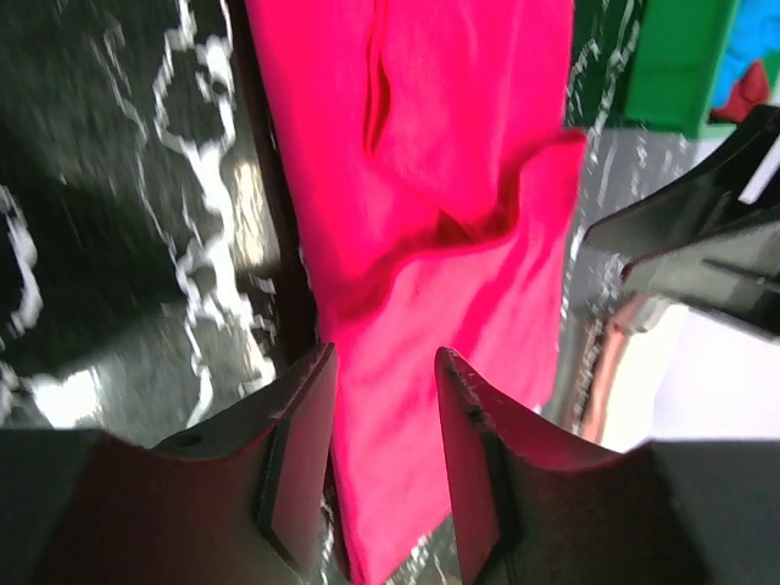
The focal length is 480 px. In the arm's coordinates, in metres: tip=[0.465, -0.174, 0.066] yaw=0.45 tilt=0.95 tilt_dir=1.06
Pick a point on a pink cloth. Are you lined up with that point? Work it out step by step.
Pink cloth: pixel (432, 165)
Going straight down, the gripper lands at: (283, 312)
Error right in the image ≈ 0.066 m
Error up in the image ≈ 0.050 m
Image right, in the arm's axes = (cos(yaw), sin(yaw)) = (cos(0.45), sin(0.45)) = (0.900, 0.435)
Image up, in the arm's axes = (-sin(yaw), cos(yaw)) = (-0.435, 0.900)
Move = error right × image right + error up × image up = 0.066 × (0.900, 0.435) + 0.050 × (-0.435, 0.900) = (0.038, 0.074) m
New position = tip + move = (0.465, -0.174) + (0.038, 0.074) = (0.503, -0.100) m
Distance to move = √(0.038² + 0.074²) = 0.083 m
Lined up (within 0.02 m)? 0.083 ≥ 0.02, so no
